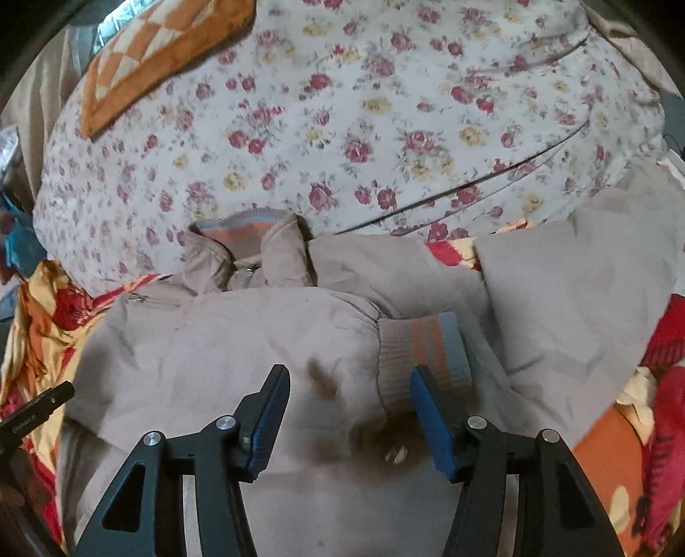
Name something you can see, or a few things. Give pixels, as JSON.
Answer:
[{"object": "orange checked pillow", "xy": [162, 56]}]

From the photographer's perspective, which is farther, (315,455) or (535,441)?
(315,455)

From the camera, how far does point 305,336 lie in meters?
0.168

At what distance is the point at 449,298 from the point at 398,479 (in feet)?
0.391

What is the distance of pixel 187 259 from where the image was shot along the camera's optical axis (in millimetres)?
279

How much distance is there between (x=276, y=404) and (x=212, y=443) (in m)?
0.033

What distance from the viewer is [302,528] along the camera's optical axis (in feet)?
0.355

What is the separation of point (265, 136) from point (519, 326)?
300mm

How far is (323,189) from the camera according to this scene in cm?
24.9

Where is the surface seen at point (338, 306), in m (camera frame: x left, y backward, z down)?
(0.004, -0.175, 0.002)

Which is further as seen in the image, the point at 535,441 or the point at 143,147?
the point at 143,147

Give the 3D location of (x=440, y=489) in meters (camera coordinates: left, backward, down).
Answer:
(-0.052, -0.111, 0.101)

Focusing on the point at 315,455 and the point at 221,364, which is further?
the point at 221,364

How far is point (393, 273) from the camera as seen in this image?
0.194 meters

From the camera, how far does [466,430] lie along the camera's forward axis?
7.2cm

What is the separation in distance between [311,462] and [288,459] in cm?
1.5

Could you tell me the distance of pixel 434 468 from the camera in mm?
122

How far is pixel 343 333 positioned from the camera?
15.9 centimetres
